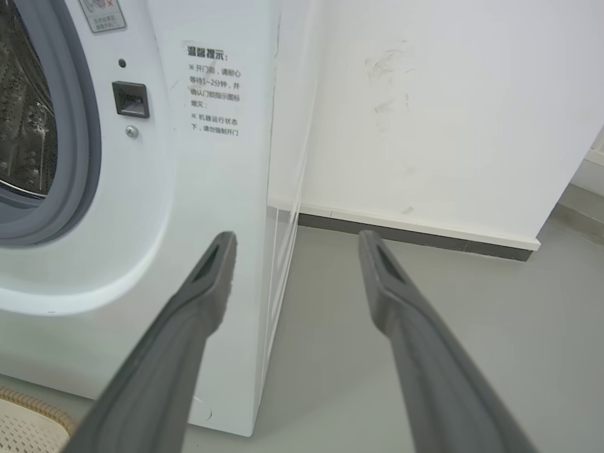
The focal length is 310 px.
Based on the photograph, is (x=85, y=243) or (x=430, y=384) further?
(x=85, y=243)

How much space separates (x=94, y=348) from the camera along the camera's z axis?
357 mm

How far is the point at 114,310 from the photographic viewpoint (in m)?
0.304

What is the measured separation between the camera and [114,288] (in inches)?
11.78

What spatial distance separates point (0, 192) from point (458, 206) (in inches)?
37.02

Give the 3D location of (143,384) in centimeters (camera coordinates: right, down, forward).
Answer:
(-3.2, 3.2, 6.1)

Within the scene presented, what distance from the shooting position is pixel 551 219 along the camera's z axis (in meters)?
1.162

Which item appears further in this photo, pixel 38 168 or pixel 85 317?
pixel 38 168

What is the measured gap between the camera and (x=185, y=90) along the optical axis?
17.6cm

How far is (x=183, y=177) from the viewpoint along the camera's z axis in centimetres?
20.9

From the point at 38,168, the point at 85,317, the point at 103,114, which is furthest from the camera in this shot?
the point at 38,168

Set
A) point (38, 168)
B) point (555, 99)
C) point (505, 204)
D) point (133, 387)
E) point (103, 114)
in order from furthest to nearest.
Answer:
point (505, 204)
point (555, 99)
point (38, 168)
point (103, 114)
point (133, 387)

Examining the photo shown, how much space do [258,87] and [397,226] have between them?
784 mm

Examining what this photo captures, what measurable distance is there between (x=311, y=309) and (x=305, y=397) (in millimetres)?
194

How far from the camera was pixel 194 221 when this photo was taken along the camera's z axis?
22.9cm

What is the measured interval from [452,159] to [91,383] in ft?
2.841

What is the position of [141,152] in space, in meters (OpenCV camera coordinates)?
(-0.119, -0.055, 0.224)

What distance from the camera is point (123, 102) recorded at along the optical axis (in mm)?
204

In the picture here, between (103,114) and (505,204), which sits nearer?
(103,114)

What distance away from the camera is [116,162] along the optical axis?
23.3cm

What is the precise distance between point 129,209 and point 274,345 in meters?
0.439

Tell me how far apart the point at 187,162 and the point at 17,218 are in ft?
0.749

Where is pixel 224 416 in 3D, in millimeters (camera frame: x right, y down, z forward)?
(-106, 259, 416)
